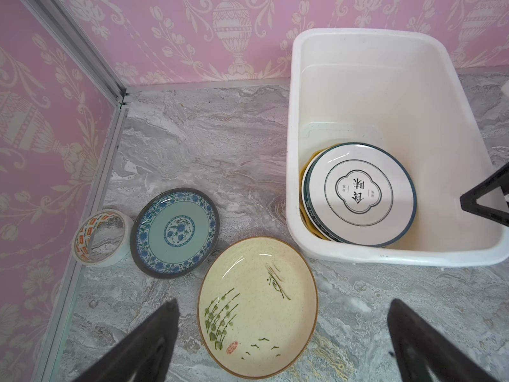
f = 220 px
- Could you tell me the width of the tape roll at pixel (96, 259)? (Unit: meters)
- ~0.094 meters
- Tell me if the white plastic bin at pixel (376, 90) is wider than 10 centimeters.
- yes
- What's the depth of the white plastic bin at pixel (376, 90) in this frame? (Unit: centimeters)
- ~42.1 centimeters
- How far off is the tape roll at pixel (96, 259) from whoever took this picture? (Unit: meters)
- ~0.366 meters
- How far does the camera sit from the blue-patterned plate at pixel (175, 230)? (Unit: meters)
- ~0.392 meters
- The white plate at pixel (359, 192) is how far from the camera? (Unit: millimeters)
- ~371 millimeters
